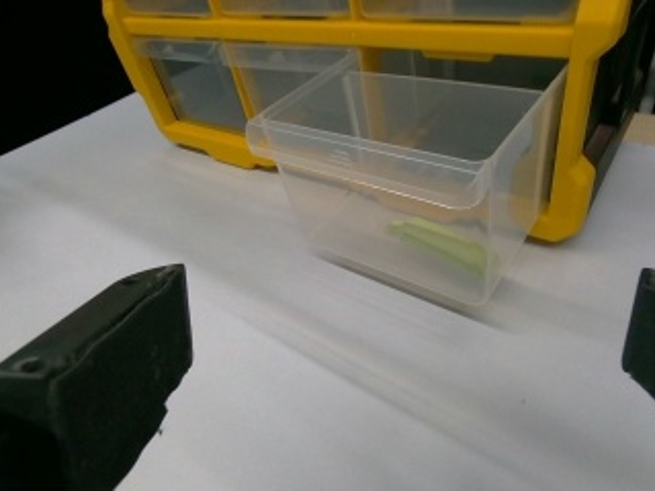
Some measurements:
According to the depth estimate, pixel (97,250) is 13.7 inches from the camera.
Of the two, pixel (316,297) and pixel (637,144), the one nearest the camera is pixel (316,297).
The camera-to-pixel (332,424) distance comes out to 7.8 inches.
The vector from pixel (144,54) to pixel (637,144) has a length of 15.8 inches.
